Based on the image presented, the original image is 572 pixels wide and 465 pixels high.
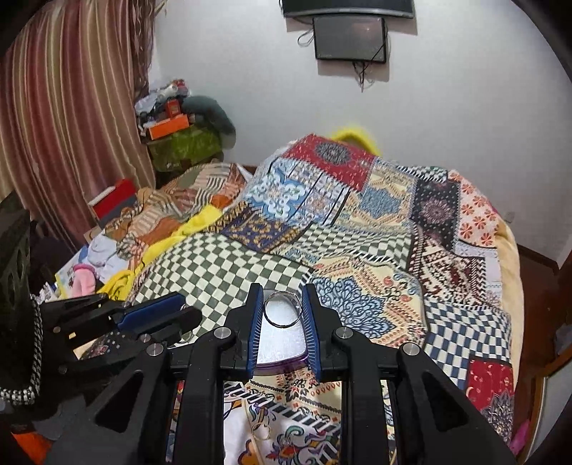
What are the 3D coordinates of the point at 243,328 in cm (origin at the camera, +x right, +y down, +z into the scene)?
(-1.4, 3.7, 8.2)

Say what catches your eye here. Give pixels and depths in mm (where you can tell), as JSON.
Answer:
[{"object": "patchwork bedspread", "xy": [375, 229], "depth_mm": 433}, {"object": "plain silver ring", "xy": [281, 309]}, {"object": "striped curtain", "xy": [64, 125]}, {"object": "dark screen", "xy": [350, 38]}, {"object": "box", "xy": [282, 349], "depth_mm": 205}]

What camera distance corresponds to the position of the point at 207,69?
1277 mm

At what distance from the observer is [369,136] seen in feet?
3.769

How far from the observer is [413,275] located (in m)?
0.299

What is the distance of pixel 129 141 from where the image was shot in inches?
52.57

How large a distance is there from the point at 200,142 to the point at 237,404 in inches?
64.12

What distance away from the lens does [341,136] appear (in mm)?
1225

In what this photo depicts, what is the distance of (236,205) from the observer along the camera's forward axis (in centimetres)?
46.1

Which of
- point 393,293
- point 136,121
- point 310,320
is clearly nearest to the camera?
point 310,320

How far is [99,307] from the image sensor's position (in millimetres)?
117

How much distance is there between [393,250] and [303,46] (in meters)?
1.298

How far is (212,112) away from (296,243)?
139.8 cm

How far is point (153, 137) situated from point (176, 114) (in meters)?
0.212

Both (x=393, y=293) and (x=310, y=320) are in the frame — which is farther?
(x=393, y=293)

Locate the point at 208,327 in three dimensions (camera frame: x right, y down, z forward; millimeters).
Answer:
(-92, 118, 261)

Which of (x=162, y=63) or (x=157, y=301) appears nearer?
(x=157, y=301)

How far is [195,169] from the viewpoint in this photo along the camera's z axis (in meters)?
1.095
